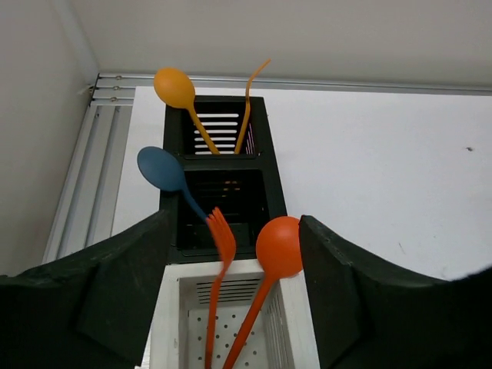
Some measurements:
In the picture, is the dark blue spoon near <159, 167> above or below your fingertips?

The dark blue spoon near <159, 167> appears above the fingertips in the picture.

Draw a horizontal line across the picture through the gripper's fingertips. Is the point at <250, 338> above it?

No.

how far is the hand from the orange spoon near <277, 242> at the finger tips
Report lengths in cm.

Close to 7.5 centimeters.

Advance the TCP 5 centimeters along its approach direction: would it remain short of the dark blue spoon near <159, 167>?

yes

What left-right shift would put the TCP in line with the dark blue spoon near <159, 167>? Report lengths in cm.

Approximately 6.4 centimeters to the left.

